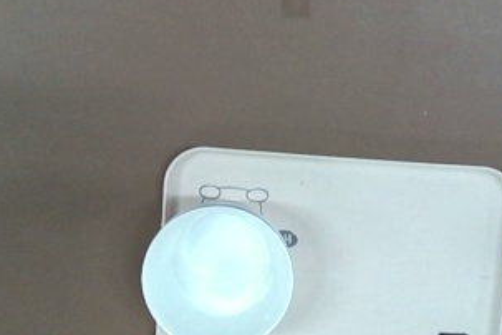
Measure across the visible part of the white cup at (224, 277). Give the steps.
True span: about 11.9 cm
Edges: (143, 277), (292, 277)
Span in the image = 292 - 143 = 149 px
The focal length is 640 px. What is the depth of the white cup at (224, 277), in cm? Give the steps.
Depth = focal length * true span / span in the image = 640 * 11.9 / 149 = 51.1 cm
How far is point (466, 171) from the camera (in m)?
0.560
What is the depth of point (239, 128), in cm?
55.1
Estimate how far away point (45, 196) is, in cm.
55.2
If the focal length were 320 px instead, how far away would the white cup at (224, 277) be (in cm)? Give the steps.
Depth = focal length * true span / span in the image = 320 * 11.9 / 149 = 25.6 cm
